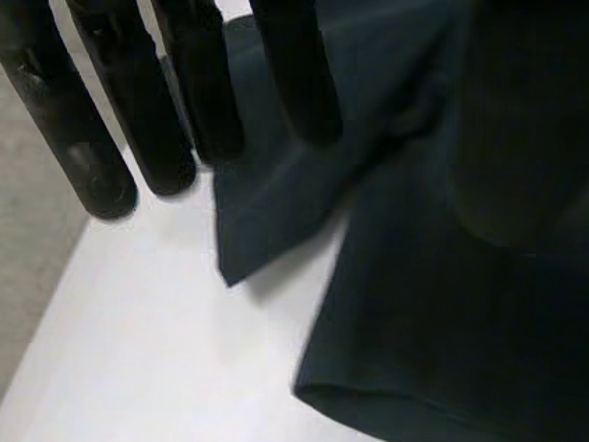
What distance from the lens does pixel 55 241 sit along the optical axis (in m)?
0.745

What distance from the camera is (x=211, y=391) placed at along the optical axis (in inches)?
13.91

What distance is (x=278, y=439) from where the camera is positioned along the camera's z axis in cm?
28.9

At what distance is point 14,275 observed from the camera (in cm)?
72.2

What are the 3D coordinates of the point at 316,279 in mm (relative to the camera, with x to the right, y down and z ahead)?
(12, 35, 325)

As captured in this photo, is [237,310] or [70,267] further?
[70,267]

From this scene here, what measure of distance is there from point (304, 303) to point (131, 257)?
11.88 inches

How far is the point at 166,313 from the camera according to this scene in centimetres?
45.0

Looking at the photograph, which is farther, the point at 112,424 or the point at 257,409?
the point at 112,424

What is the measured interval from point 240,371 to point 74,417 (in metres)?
0.266

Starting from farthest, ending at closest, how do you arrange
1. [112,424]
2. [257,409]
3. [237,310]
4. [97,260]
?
1. [97,260]
2. [112,424]
3. [237,310]
4. [257,409]

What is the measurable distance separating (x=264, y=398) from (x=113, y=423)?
196 millimetres

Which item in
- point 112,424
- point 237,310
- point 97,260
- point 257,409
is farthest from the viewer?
point 97,260

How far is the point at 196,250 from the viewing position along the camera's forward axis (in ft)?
1.500

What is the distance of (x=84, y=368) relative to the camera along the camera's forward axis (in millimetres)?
540

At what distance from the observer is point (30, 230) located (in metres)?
0.726

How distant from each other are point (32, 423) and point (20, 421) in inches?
2.01

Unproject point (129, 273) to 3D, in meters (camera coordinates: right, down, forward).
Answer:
(-0.169, 0.054, 0.551)

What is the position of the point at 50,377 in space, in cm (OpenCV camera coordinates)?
(-28.0, 18.0, 61.1)

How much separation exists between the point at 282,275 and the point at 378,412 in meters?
0.130

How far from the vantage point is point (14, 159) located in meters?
0.704

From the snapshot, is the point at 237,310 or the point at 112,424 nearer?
the point at 237,310

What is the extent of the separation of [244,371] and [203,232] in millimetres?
156
